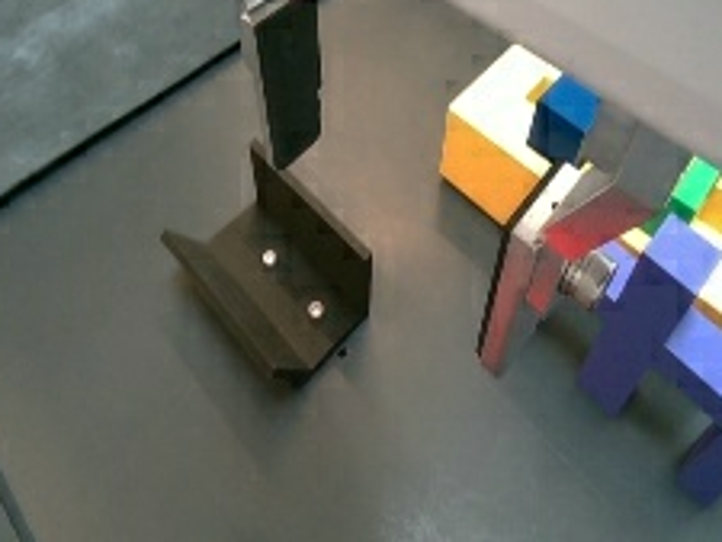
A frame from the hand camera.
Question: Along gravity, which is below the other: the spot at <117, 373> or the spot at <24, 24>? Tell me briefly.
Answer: The one that's lower is the spot at <117, 373>.

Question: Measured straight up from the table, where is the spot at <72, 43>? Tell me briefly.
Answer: The spot at <72, 43> is 0.045m above the table.

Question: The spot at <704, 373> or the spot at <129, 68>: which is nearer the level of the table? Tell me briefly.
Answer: The one that's lower is the spot at <129, 68>.

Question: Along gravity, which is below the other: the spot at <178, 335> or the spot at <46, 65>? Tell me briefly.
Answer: Of the spot at <178, 335> and the spot at <46, 65>, the spot at <178, 335> is lower.

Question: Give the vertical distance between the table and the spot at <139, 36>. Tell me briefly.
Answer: The spot at <139, 36> is 0.032m above the table.

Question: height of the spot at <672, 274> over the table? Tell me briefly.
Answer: Relative to the table, the height of the spot at <672, 274> is 0.100m.

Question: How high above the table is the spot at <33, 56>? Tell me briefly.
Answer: Relative to the table, the height of the spot at <33, 56> is 0.048m.

